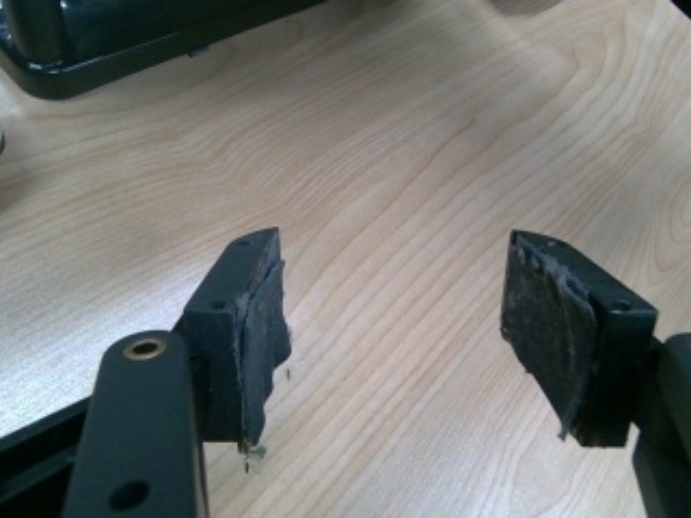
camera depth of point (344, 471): 15.4cm.
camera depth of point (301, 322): 17.1cm.
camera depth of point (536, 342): 9.1cm.
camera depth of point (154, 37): 18.8cm.
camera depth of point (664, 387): 6.7cm.
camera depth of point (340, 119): 22.1cm.
